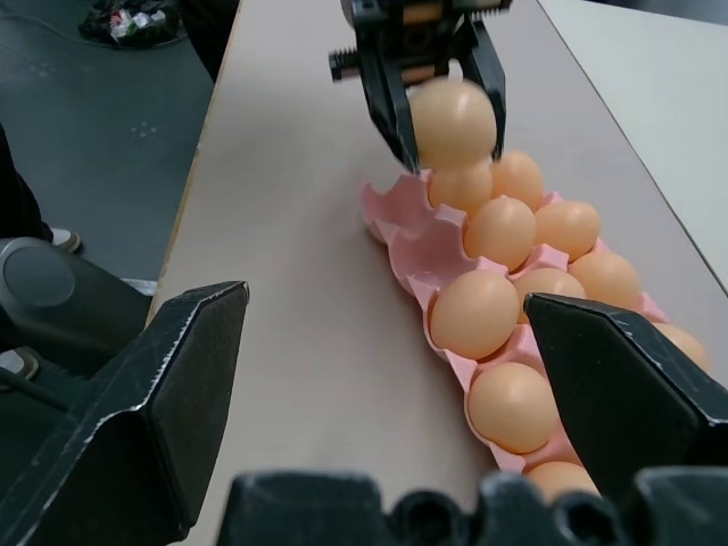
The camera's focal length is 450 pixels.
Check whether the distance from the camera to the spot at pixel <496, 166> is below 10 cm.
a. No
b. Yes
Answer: a. No
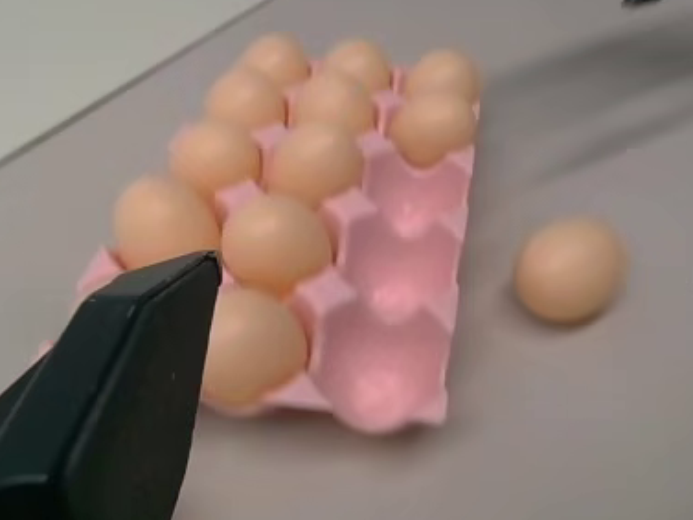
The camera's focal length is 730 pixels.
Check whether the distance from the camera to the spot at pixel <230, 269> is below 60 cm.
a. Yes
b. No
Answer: a. Yes
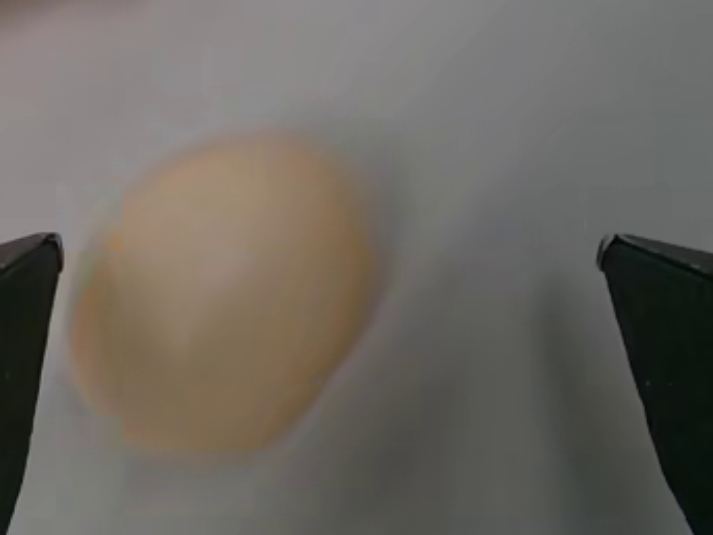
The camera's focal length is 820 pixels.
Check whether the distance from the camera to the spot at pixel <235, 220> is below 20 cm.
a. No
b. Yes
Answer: b. Yes
